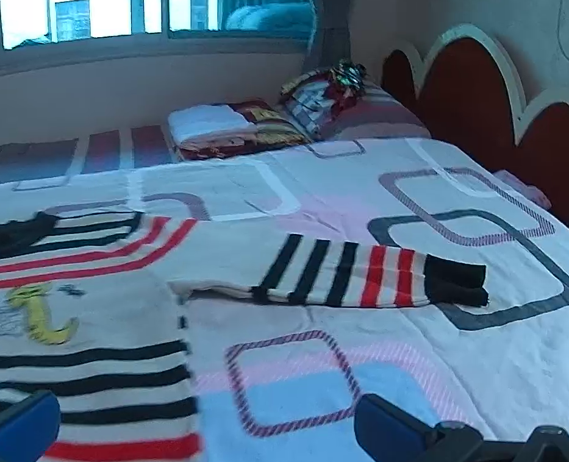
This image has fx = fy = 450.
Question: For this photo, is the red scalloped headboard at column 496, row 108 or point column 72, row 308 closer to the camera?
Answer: Looking at the red scalloped headboard at column 496, row 108 and point column 72, row 308, what sits nearer the lens is point column 72, row 308.

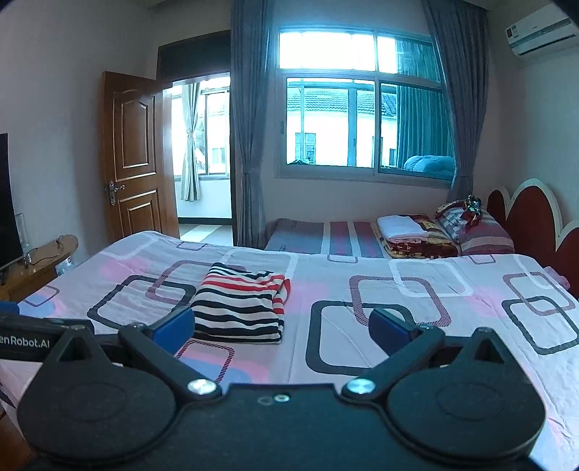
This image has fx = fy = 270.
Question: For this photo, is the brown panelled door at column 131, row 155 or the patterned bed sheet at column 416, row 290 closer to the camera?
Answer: Looking at the brown panelled door at column 131, row 155 and the patterned bed sheet at column 416, row 290, what sits nearer the lens is the patterned bed sheet.

